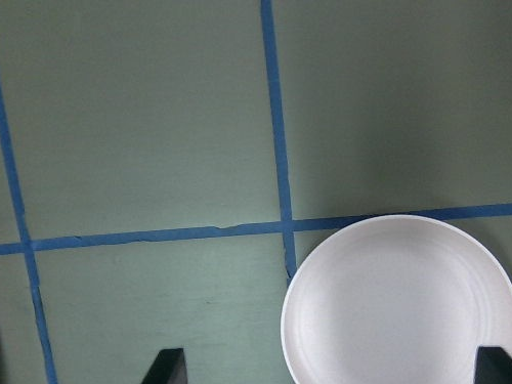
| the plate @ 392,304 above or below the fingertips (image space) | above |
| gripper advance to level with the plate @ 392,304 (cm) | 25.3 |
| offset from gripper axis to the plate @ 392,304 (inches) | right 2.7, then down 2.6 |
